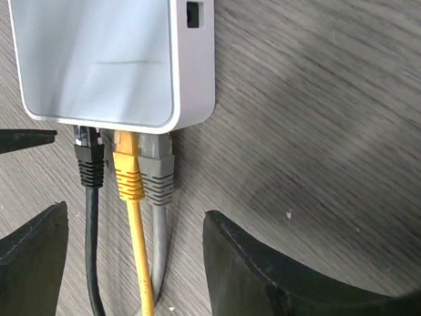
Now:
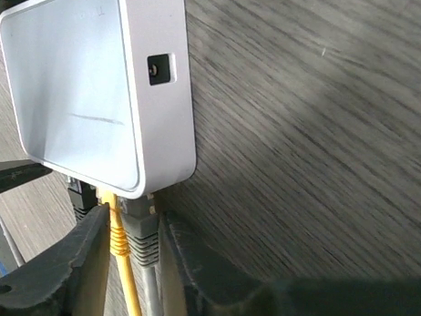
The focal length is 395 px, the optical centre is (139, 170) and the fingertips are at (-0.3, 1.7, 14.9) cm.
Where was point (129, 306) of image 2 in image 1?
[136, 251]
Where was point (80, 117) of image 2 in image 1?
[108, 63]
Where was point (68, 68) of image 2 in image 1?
[97, 18]
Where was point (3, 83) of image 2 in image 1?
out of view
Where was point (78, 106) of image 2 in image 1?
[107, 53]
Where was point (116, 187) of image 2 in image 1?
[142, 125]
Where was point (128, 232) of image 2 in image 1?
[146, 174]
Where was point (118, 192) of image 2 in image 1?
[145, 130]
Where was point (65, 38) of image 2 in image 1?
out of view
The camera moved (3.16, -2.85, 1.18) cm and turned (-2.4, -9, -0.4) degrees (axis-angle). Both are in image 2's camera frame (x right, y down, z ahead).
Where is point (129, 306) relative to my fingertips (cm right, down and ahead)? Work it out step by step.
Match in image 1: (136, 251)
Lens distortion: small
Without the rotation = (136, 251) rotated by (2.4, 9, 0.4) degrees = (198, 235)
Shift in y = 235 - 306 = -71 px
Pixels from centre = 235 - 170 = 65 px
Depth = (focal length * move down - pixels from centre * move ahead) / shift = (395 * (-2.85) - 65 * 1.18) / (-71) = (-1125.75 - 76.7) / (-71) = -1202.45 / (-71) = 16.9 cm
Right of the camera = (x - centre x) * depth / focal length = (129 - 139) * 16.9 / 395 = -0.4 cm
Down from the camera = (y - centre y) * depth / focal length = (306 - 170) * 16.9 / 395 = 5.8 cm
From the fingertips = (right, down, depth) - fingertips = (-0.4, 5.8, 16.9) - (-0.3, 1.7, 14.9) = (-0.1, 4.1, 2.0) cm
Between the fingers? no
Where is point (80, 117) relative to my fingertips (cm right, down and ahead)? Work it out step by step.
Match in image 1: (108, 63)
Lens distortion: small
Without the rotation = (108, 63) rotated by (2.4, 9, 0.4) degrees = (171, 45)
Shift in x = 171 - 80 = 91 px
Pixels from centre = 171 - 139 = 32 px
Depth = (focal length * move right - pixels from centre * move ahead) / shift = (395 * 3.16 - 32 * 1.18) / 91 = (1248.2 - 37.76) / 91 = 1210.44 / 91 = 13.3 cm
Right of the camera = (x - centre x) * depth / focal length = (80 - 139) * 13.3 / 395 = -2.0 cm
Down from the camera = (y - centre y) * depth / focal length = (117 - 170) * 13.3 / 395 = -1.8 cm
From the fingertips = (right, down, depth) - fingertips = (-2.0, -1.8, 13.3) - (-0.3, 1.7, 14.9) = (-1.7, -3.5, -1.6) cm
Between the fingers? no
